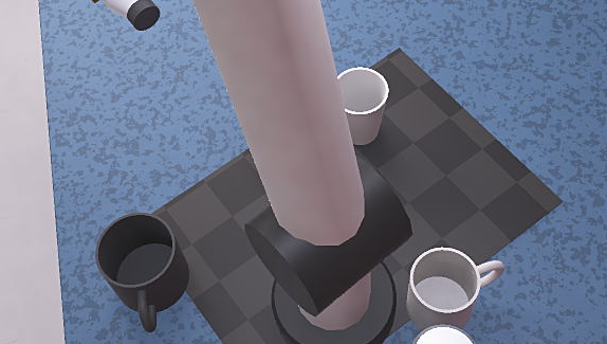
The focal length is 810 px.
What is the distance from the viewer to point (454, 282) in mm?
920

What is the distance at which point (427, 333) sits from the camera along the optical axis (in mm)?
774

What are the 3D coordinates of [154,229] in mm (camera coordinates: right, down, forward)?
(-170, 65, 926)

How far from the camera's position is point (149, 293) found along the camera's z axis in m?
0.878

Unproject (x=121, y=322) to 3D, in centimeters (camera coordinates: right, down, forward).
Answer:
(-20.9, 17.2, 92.6)

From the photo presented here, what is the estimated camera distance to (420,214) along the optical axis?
967mm

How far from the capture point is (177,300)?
93.0 cm

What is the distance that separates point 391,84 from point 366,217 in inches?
15.42

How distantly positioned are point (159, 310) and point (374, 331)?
0.247m

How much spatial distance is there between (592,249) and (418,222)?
0.196 meters

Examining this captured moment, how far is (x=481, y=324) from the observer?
2.955 feet

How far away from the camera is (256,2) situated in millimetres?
481

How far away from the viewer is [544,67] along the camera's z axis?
1.058m

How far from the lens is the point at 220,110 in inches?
41.64

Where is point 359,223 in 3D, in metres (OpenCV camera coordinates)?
(0.047, 0.044, 0.698)
